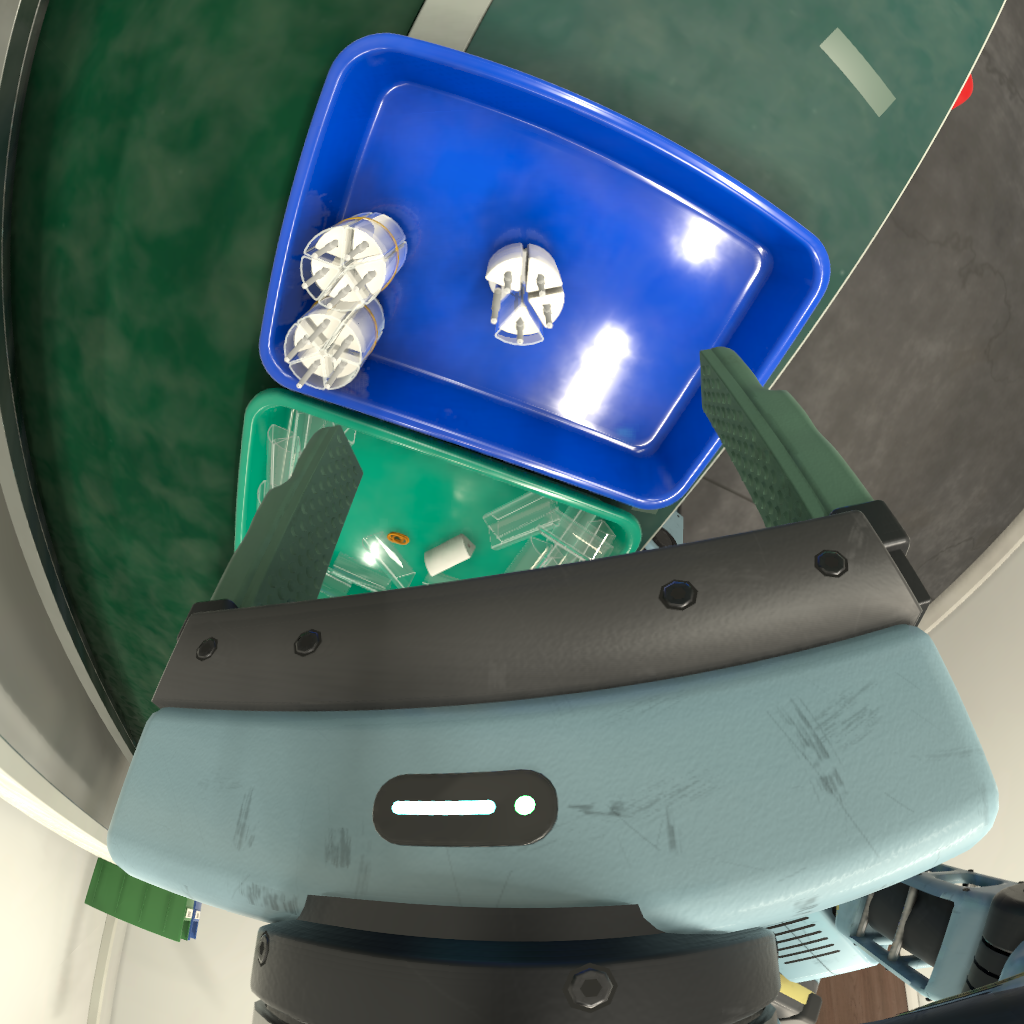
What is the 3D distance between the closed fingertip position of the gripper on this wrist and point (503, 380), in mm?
188

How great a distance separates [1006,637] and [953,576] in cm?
37.2

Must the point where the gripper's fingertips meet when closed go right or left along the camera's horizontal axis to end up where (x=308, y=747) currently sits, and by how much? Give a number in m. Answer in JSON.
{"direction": "left", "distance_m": 0.026}

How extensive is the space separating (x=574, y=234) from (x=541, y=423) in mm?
127

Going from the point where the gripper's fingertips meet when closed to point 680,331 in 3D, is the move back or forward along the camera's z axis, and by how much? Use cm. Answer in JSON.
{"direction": "forward", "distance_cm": 15.3}

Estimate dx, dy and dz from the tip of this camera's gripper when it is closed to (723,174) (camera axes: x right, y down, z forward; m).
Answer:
(0.105, -0.141, 0.055)

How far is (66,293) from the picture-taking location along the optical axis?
0.898 ft

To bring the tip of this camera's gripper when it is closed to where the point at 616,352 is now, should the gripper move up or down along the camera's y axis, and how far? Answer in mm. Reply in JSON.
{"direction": "up", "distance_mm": 73}

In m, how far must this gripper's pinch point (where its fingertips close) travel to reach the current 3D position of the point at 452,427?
0.168

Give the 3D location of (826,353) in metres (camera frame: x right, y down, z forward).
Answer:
(0.767, -0.387, 1.049)

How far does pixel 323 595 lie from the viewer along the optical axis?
436mm

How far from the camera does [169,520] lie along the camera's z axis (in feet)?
1.404

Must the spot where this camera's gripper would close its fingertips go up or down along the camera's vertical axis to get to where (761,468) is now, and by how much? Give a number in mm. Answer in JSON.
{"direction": "down", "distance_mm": 20}

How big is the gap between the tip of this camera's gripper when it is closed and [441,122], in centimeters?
20.1

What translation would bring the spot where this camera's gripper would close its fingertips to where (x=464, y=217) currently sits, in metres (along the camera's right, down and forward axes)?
(-0.029, -0.139, 0.110)

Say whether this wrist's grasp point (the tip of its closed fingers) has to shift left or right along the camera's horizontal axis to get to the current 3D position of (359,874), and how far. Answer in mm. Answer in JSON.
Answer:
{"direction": "left", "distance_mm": 17}

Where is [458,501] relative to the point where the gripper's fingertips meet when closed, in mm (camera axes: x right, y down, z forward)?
(-44, 22, 246)

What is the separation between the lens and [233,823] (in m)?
0.046

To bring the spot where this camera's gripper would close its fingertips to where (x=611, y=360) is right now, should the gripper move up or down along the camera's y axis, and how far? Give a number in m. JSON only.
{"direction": "up", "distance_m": 0.068}

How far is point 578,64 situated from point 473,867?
321mm
